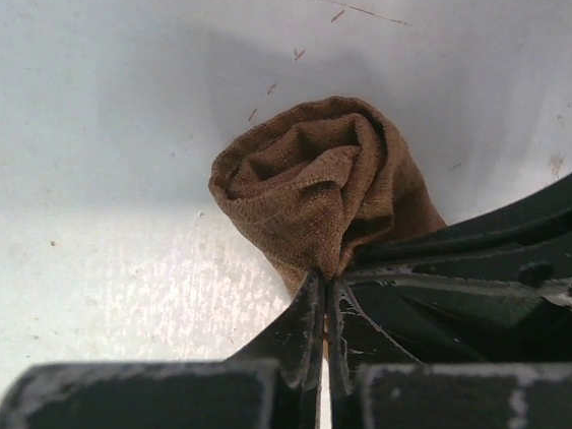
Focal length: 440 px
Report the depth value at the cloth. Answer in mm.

134 millimeters.

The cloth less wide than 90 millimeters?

Yep.

